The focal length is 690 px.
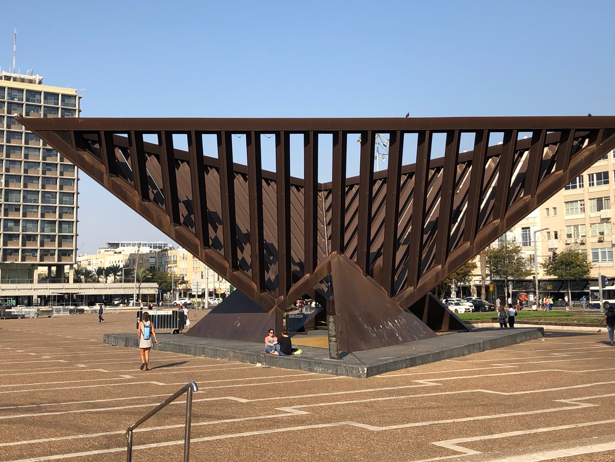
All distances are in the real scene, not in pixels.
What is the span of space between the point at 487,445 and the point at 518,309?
46.7m

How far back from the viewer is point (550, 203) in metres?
78.8

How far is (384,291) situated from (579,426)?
14058 millimetres

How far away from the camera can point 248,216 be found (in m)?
27.7

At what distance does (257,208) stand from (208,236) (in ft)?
7.38

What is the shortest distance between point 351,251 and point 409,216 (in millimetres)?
3098

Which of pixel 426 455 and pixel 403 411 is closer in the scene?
pixel 426 455

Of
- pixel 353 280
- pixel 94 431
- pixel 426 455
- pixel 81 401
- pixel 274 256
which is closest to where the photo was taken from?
pixel 426 455

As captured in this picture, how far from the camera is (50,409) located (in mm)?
12271

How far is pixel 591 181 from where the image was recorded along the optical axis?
73549mm

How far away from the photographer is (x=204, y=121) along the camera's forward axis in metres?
22.3

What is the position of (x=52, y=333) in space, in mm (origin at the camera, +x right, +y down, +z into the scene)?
(-14450, 5801, 39871)

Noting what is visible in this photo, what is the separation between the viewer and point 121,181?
24.0 metres

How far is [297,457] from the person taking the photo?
28.1ft

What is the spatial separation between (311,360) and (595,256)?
62.9 m

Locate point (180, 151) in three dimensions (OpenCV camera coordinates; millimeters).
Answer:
(-4805, -3020, 26313)

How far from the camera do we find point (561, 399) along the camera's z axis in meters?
12.8

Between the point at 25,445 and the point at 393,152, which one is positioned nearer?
the point at 25,445

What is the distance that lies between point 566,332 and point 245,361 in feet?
64.5

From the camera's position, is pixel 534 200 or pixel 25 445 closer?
pixel 25 445

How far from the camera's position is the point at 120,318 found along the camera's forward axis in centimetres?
6653

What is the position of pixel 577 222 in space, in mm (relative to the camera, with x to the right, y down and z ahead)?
(29697, -950, 75525)

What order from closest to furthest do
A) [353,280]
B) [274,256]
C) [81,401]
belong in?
[81,401] < [353,280] < [274,256]
